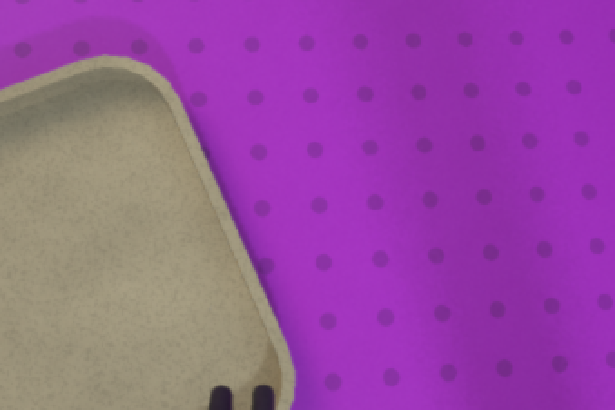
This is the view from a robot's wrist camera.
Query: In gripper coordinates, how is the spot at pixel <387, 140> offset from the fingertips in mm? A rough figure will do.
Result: Looks like 69 mm to the right, 45 mm up and 173 mm forward.
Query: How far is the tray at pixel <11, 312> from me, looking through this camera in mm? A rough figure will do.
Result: Approximately 281 mm.
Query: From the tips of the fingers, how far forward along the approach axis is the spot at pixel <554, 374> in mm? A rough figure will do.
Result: The spot at pixel <554, 374> is 130 mm ahead.
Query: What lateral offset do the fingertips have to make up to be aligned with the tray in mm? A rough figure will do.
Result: 116 mm to the left, roughly.
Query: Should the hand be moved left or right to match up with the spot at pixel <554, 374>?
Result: My answer: right.
